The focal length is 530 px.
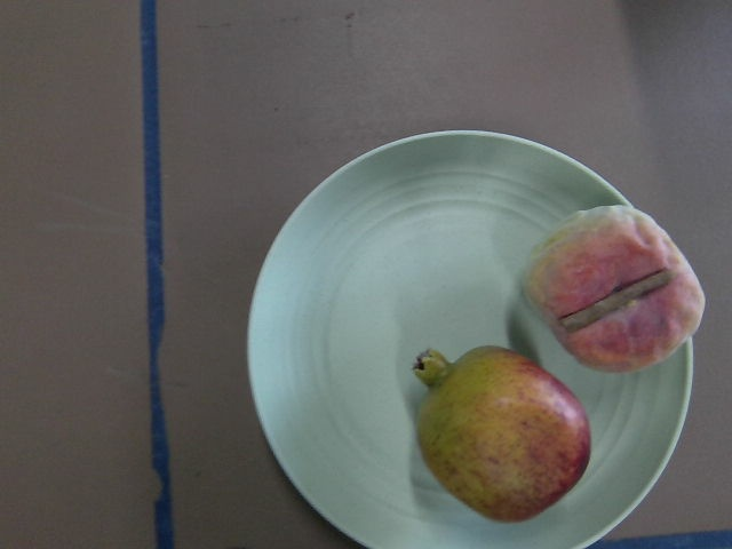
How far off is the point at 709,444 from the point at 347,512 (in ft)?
0.666

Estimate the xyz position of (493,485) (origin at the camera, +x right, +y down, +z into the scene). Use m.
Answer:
(0.053, 0.090, 0.223)

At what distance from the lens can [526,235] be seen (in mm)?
299

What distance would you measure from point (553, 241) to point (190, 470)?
0.753ft

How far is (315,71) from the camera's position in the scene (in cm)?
32.3

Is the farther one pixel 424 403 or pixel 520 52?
pixel 520 52

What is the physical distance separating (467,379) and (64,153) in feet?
0.891

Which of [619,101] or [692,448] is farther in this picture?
[619,101]

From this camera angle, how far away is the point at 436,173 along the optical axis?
0.977 ft

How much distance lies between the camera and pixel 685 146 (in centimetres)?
31.2

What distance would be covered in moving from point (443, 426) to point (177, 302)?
0.170 metres

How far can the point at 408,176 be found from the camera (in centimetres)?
29.7

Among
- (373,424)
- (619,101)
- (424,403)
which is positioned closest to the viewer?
(424,403)

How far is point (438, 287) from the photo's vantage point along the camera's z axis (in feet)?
0.977

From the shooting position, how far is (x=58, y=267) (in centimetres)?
31.2

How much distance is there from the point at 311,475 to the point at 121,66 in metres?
0.269

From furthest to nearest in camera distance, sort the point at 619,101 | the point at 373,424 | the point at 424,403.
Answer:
the point at 619,101, the point at 373,424, the point at 424,403

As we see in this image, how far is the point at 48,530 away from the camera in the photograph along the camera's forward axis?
29.3cm

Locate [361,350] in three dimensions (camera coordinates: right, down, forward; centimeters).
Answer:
(-0.3, 4.3, 29.4)

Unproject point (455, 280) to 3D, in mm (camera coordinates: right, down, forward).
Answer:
(50, 5, 298)

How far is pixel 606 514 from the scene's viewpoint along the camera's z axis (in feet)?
0.865

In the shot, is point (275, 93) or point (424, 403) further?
point (275, 93)

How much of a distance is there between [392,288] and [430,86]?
126mm
